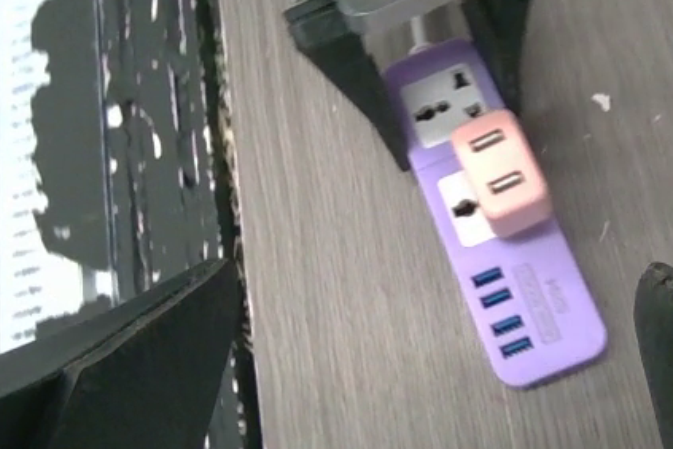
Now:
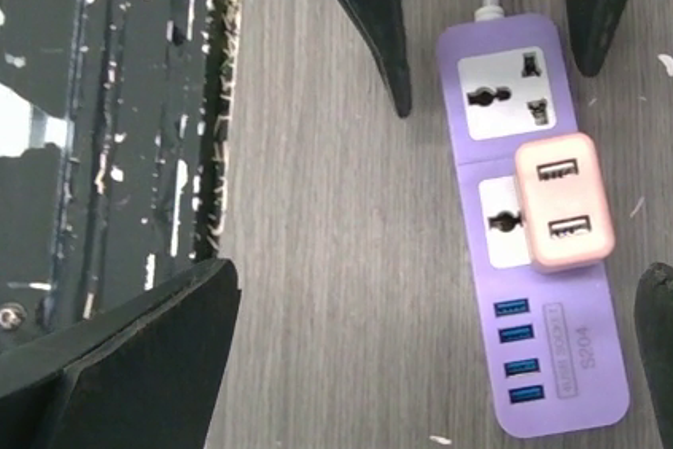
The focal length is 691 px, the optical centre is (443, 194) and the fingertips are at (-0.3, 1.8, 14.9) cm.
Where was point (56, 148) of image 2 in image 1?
[106, 298]
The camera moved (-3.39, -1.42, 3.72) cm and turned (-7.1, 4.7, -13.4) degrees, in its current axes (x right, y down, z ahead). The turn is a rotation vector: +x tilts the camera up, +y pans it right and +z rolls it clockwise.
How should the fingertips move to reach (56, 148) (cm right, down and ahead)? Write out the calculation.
Match in image 1: (106, 298)
Lens distortion: small
Corrected for the turn = (106, 298) rotated by (7.1, -4.7, 13.4) degrees = (29, 124)
Shift in x = 29 − 56 = -27 px
Pixels from centre = 29 − 443 = -414 px
Depth = (focal length × move right − pixels from centre × move ahead) ÷ shift = (691 × (-3.39) − (-414) × 3.72) ÷ (-27) = (-2342.49 − (-1540.08)) ÷ (-27) = -802.41 ÷ (-27) = 29.7 cm
Right of the camera = (x − centre x) × depth ÷ focal length = (56 − 443) × 29.7 ÷ 691 = -16.6 cm
Down from the camera = (y − centre y) × depth ÷ focal length = (148 − 194) × 29.7 ÷ 691 = -2.0 cm
From the fingertips = (right, down, depth) − fingertips = (-16.6, -2.0, 29.7) − (-0.3, 1.8, 14.9) = (-16.3, -3.8, 14.8) cm
Between the fingers? no
